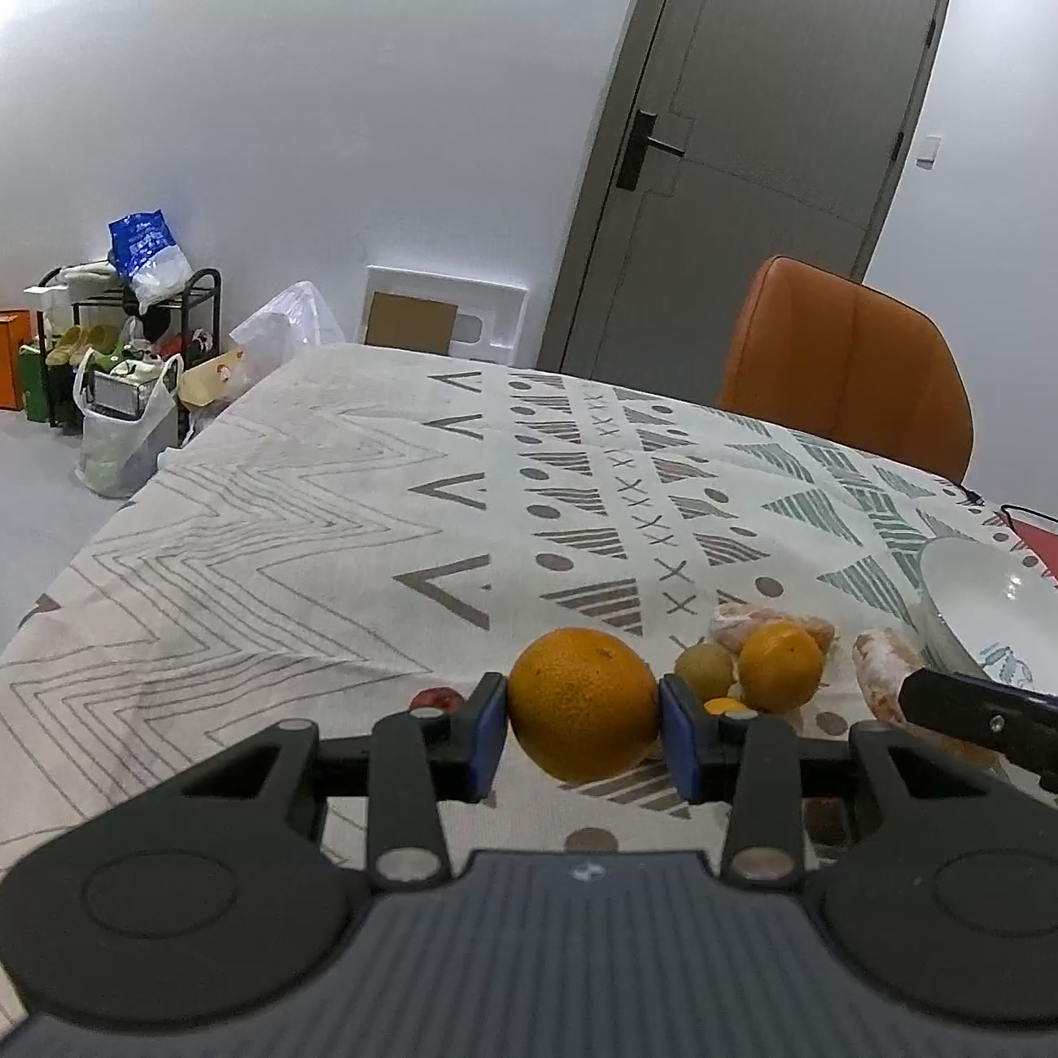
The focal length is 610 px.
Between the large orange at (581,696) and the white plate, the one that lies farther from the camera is the white plate.
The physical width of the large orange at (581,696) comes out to 33 millimetres.
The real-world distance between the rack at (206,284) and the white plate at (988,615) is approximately 1937 millimetres.
